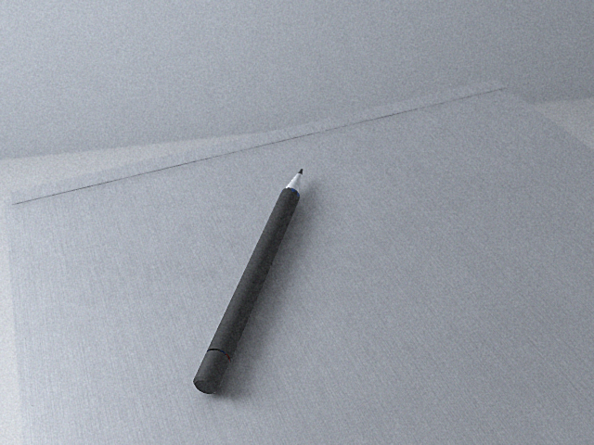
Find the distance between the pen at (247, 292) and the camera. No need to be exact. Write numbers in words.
two hundred fifty-six millimetres

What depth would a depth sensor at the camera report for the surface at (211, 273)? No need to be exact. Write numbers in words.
two hundred seventy-eight millimetres

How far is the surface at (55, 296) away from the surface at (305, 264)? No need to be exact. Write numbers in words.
one hundred seven millimetres

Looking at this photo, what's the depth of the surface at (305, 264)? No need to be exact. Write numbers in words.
two hundred eighty-one millimetres

